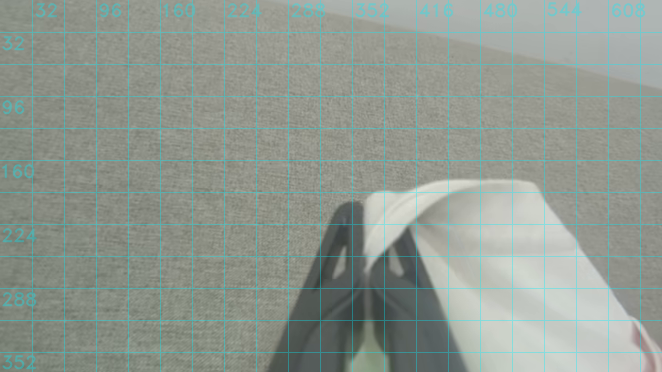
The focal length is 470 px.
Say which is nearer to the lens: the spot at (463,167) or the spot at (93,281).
The spot at (93,281)
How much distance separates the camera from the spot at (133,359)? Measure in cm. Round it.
17 centimetres
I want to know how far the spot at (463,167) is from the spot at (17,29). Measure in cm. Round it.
27 centimetres
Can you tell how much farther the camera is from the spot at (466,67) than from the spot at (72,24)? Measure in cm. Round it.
7 centimetres
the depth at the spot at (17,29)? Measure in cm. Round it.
29 centimetres
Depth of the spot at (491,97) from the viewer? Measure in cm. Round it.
33 centimetres
